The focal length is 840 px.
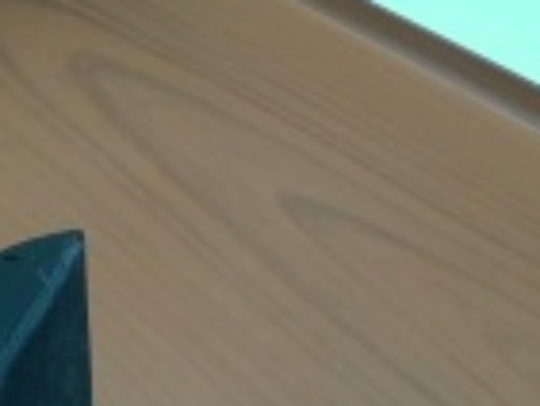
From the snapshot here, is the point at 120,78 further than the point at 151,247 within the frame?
Yes

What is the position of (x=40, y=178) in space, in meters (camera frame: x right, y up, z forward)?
(-0.071, 0.008, 0.256)

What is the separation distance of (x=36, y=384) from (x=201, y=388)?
123 millimetres

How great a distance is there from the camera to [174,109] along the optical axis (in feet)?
0.971

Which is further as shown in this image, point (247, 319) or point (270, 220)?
point (270, 220)

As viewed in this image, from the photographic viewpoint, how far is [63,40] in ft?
1.068

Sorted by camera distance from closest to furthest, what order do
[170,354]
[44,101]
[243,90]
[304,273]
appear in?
[170,354] → [304,273] → [44,101] → [243,90]

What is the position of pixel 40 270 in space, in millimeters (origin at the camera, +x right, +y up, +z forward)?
(-25, -7, 89)

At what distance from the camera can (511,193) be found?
28.0 centimetres

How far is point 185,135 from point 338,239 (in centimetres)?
6.9

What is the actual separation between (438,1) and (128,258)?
23.4 centimetres

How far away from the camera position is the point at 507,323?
0.754 ft

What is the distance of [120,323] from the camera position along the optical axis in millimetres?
213

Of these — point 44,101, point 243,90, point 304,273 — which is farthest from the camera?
point 243,90

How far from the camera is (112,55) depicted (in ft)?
1.049

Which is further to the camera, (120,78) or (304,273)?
(120,78)

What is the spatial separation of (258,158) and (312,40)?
0.303 ft

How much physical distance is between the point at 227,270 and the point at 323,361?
4.1cm

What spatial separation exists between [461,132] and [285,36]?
8.8cm

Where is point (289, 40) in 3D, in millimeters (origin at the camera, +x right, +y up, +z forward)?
(8, 67, 348)

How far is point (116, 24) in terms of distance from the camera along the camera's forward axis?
340 mm

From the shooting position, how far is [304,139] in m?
0.290

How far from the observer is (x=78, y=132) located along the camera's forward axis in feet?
0.911
